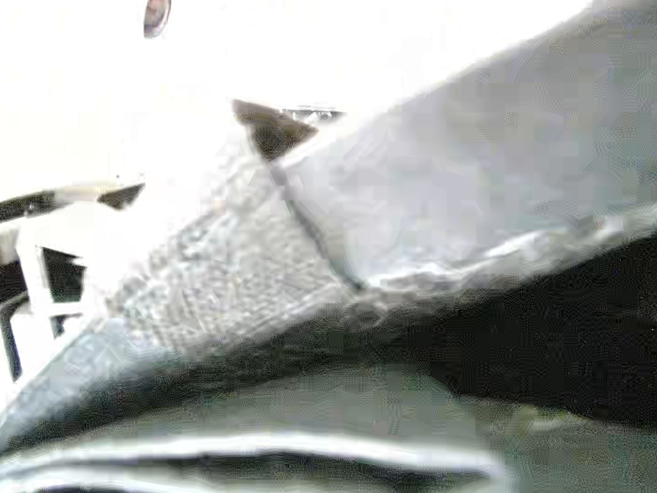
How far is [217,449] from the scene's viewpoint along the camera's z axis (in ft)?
0.152

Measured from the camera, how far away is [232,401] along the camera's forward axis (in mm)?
55

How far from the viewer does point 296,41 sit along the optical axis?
1.129 feet

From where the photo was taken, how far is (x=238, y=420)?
49mm

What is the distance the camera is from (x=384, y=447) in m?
0.046

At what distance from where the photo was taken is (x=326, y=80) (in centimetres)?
33.3

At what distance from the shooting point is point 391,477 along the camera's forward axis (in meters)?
0.048

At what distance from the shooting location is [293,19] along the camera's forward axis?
1.137 feet
